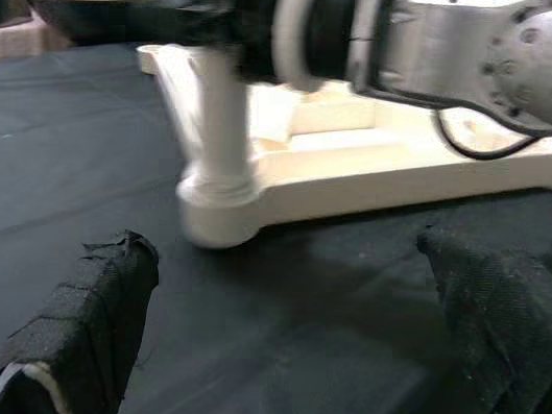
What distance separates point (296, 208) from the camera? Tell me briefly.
Roughly 0.300 meters from the viewpoint.
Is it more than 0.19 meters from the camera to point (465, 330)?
Nope.
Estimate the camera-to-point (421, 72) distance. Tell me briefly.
Its depth is about 0.182 meters.
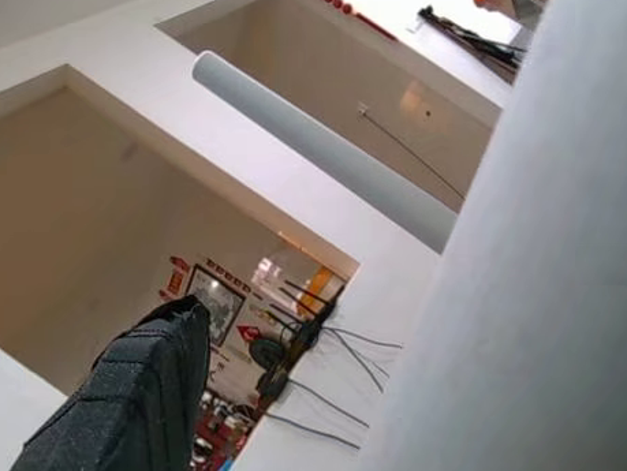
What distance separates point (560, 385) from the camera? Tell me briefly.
Roughly 0.072 meters from the viewpoint.
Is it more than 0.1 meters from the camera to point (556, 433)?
Nope.
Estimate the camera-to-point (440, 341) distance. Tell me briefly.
Its depth is about 0.090 meters.
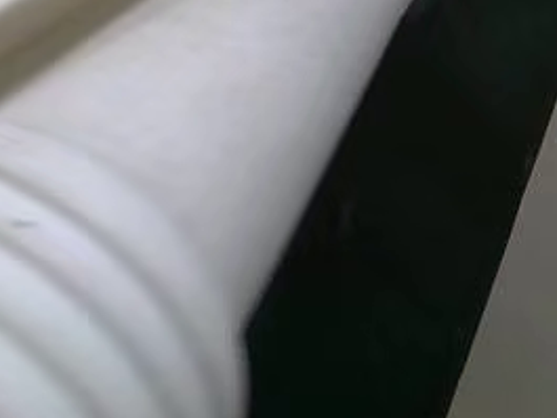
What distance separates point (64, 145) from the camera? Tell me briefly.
Roughly 0.080 meters from the viewpoint.
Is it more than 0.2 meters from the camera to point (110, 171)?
Nope.
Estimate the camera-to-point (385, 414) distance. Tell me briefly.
Its depth is about 0.202 meters.
